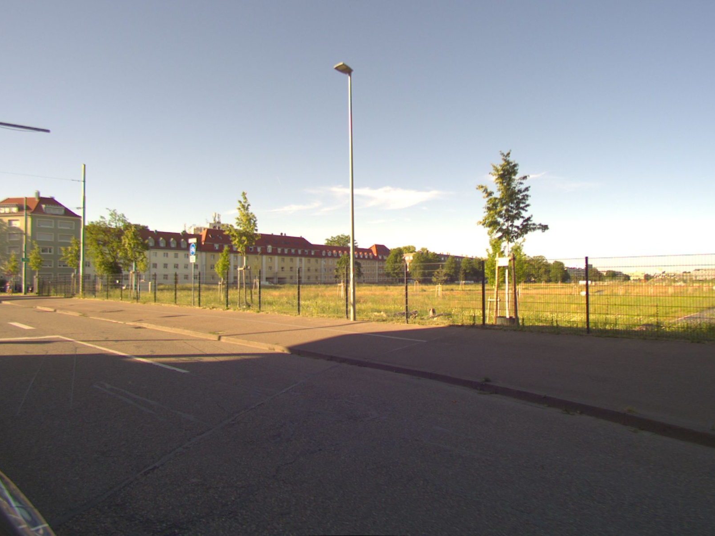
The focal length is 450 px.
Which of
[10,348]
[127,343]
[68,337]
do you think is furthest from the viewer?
[68,337]

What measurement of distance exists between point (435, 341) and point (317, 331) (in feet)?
12.5

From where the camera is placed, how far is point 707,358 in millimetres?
7493

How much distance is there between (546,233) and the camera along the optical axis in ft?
38.9

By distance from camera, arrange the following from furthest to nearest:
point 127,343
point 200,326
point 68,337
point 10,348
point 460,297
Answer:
point 460,297, point 200,326, point 68,337, point 127,343, point 10,348

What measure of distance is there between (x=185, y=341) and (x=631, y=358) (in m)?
10.7

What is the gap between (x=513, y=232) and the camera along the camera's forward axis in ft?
43.0

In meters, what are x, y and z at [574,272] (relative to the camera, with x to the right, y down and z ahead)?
(4.87, 0.10, 9.98)

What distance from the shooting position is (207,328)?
46.3 feet

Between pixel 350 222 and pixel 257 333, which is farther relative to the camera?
pixel 350 222

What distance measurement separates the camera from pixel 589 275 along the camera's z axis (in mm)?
9909

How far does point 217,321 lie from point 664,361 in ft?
44.2

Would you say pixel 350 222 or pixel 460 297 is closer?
pixel 350 222

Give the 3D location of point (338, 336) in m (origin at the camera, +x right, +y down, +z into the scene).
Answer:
(-0.48, 1.75, 11.82)

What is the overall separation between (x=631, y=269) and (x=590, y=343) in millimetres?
1753

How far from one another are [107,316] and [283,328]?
11.1 m

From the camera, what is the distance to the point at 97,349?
395 inches

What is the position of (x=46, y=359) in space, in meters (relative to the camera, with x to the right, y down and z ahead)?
(-5.87, 1.68, 8.42)

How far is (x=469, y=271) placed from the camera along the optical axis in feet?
39.0

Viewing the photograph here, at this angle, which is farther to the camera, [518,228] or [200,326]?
[200,326]

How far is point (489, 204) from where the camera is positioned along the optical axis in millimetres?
13494

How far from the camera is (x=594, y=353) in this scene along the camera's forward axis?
8.26 m

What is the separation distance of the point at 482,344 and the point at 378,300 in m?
39.9
